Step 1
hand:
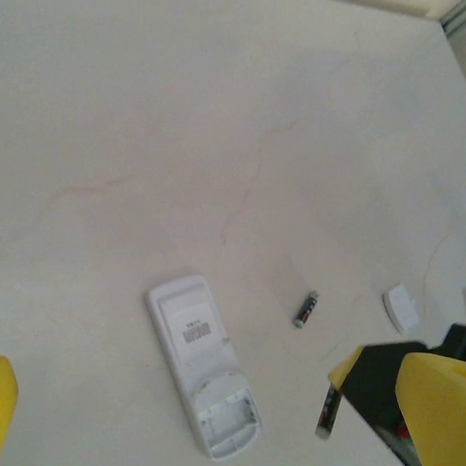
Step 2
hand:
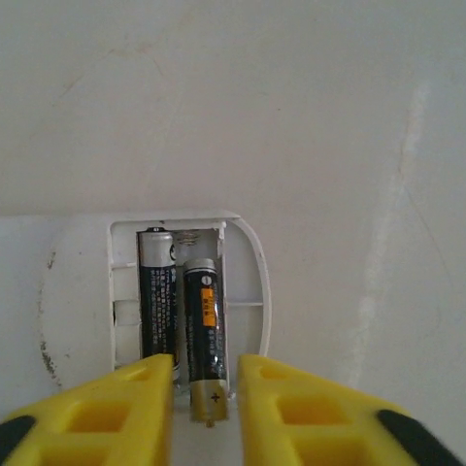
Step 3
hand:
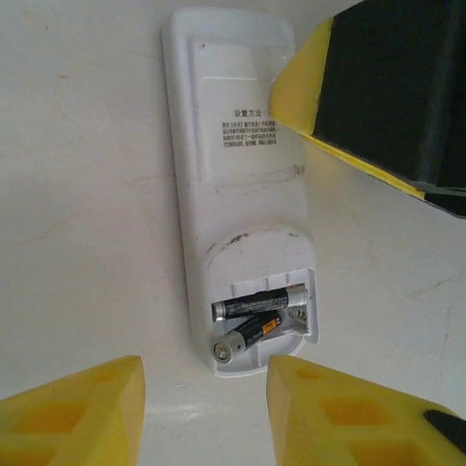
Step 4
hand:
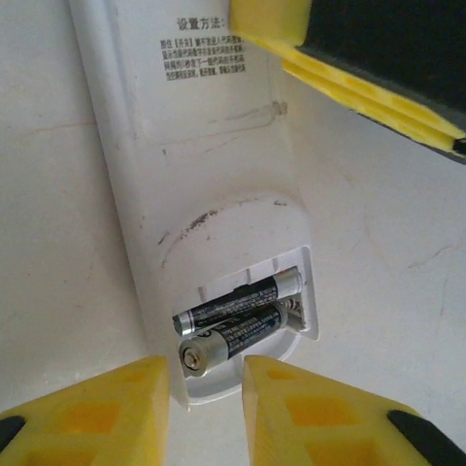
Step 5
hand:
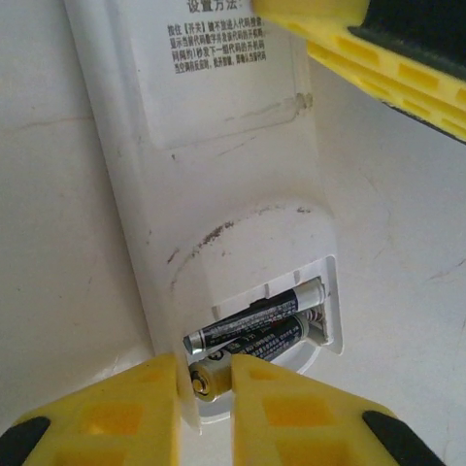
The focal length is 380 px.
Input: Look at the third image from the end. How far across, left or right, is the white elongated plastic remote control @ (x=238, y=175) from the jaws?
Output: 0.013 metres right
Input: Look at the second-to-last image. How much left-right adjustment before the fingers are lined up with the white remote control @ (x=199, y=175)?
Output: 0.002 metres left
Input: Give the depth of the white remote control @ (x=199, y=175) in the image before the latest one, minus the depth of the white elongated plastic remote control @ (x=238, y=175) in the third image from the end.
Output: -0.049 metres
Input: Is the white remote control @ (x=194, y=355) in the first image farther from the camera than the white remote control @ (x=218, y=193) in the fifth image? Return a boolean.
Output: True
